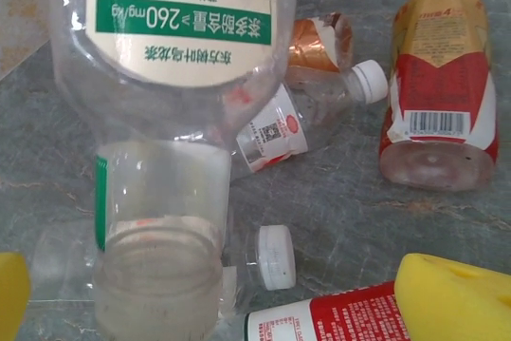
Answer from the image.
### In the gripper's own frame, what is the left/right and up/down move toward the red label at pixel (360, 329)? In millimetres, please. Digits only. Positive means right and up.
[72, -91]

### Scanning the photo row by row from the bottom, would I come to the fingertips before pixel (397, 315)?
no

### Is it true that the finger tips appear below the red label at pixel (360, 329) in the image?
no

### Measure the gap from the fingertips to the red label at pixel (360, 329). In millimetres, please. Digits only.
126

